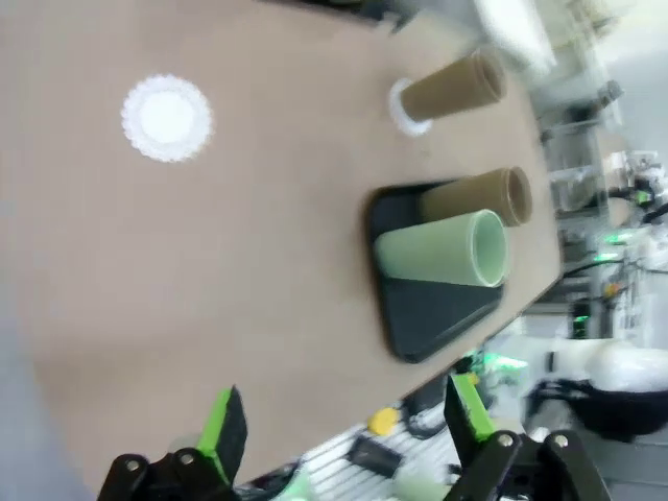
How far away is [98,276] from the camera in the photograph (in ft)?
1.003

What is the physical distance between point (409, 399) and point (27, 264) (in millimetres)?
711

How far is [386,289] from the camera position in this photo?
516 millimetres

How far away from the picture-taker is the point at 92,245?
0.994 feet

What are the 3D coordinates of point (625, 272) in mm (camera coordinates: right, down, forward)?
(2047, 144, 2053)

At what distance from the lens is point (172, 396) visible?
0.342 meters

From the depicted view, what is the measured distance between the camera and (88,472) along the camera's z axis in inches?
10.92

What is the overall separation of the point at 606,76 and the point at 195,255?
13.869ft

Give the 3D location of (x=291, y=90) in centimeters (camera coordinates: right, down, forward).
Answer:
(-5.1, -20.6, 44.7)

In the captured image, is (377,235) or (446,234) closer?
(446,234)

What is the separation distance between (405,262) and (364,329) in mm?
106

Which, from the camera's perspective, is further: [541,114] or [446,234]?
[541,114]

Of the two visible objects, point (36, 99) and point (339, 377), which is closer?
point (36, 99)

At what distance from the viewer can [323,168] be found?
0.471 metres

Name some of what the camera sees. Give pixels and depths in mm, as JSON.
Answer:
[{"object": "black tray", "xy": [418, 313], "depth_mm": 555}, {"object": "mint green cup", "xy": [437, 252], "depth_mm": 419}, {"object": "bare coaster", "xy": [167, 117], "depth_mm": 351}]

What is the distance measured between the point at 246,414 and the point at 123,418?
0.455 feet

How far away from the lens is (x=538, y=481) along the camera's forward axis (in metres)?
0.079

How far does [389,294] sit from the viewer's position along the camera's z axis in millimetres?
522
